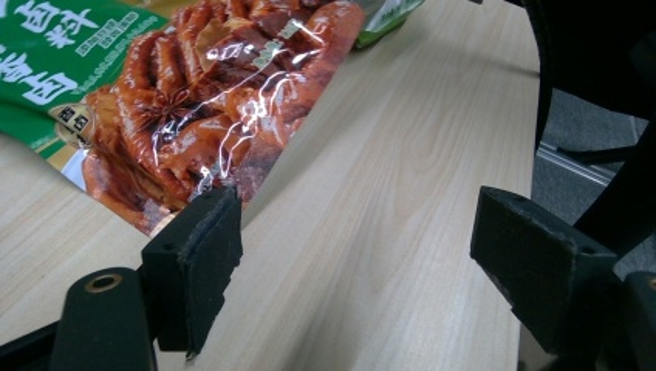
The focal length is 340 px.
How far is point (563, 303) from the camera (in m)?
0.07
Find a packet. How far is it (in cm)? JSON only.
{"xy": [192, 93], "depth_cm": 16.8}
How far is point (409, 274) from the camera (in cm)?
16.2
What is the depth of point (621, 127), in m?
1.33
